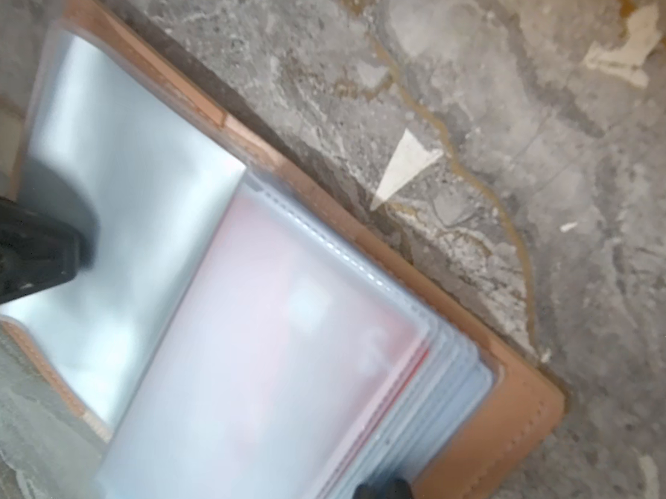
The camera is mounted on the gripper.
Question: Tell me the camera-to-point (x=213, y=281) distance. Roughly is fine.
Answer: That's 0.10 metres.

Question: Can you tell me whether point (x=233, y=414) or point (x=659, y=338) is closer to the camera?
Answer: Point (x=659, y=338), by the look of it.

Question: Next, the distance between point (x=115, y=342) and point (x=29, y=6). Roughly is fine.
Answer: 0.10 metres

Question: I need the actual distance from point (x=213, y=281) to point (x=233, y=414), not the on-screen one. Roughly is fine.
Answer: Close to 0.03 metres.

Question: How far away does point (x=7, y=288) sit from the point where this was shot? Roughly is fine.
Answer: Close to 0.11 metres.

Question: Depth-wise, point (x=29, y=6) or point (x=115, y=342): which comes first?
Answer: Point (x=115, y=342) is nearer.

